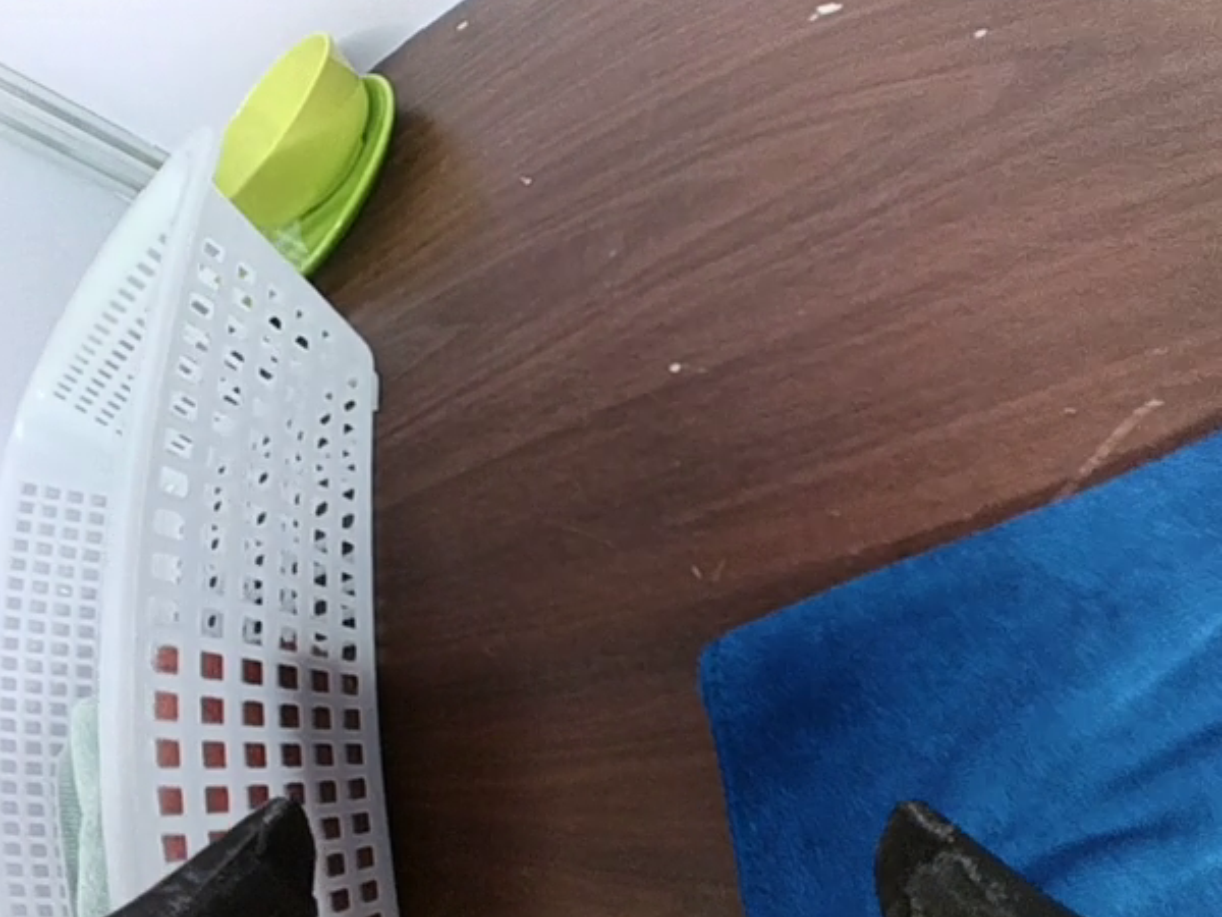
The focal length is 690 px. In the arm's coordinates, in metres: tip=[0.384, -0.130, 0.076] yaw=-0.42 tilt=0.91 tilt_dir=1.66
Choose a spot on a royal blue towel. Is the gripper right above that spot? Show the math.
Royal blue towel: at (1021, 677)
Where the gripper would land: (741, 805)
Gap right in the image ≈ 0.064 m
Gap up in the image ≈ 0.024 m
Image right, in the arm's axes = (cos(yaw), sin(yaw)) = (cos(-0.42), sin(-0.42)) = (0.913, -0.408)
Image up, in the arm's axes = (-sin(yaw), cos(yaw)) = (0.408, 0.913)
Move = gap right · image right + gap up · image up = 0.064 · (0.913, -0.408) + 0.024 · (0.408, 0.913) = (0.068, -0.004) m
New position = tip + move = (0.384, -0.130) + (0.068, -0.004) = (0.452, -0.134) m
Distance to move = √(0.068² + (-0.004)²) = 0.068 m
Lined up (within 0.02 m)? 0.068 ≥ 0.02, so no
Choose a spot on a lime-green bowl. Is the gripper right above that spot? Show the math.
Lime-green bowl: at (292, 139)
Where the gripper would land: (741, 805)
Gap right in the image ≈ -0.164 m
Gap up in the image ≈ 0.259 m
Image right, in the arm's axes = (cos(yaw), sin(yaw)) = (cos(-0.42), sin(-0.42)) = (0.913, -0.408)
Image up, in the arm's axes = (-sin(yaw), cos(yaw)) = (0.408, 0.913)
Move = gap right · image right + gap up · image up = -0.164 · (0.913, -0.408) + 0.259 · (0.408, 0.913) = (-0.044, 0.303) m
New position = tip + move = (0.384, -0.130) + (-0.044, 0.303) = (0.340, 0.173) m
Distance to move = √((-0.044)² + 0.303²) = 0.306 m
Lined up (within 0.02 m)? 0.306 ≥ 0.02, so no
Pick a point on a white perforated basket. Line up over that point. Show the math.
White perforated basket: at (178, 571)
Where the gripper would land: (741, 805)
Gap right in the image ≈ -0.096 m
Gap up in the image ≈ 0.048 m
Image right, in the arm's axes = (cos(yaw), sin(yaw)) = (cos(-0.42), sin(-0.42)) = (0.913, -0.408)
Image up, in the arm's axes = (-sin(yaw), cos(yaw)) = (0.408, 0.913)
Move = gap right · image right + gap up · image up = -0.096 · (0.913, -0.408) + 0.048 · (0.408, 0.913) = (-0.068, 0.083) m
New position = tip + move = (0.384, -0.130) + (-0.068, 0.083) = (0.316, -0.047) m
Distance to move = √((-0.068)² + 0.083²) = 0.107 m
Lined up before moving (within 0.02 m)? 0.107 ≥ 0.02, so no
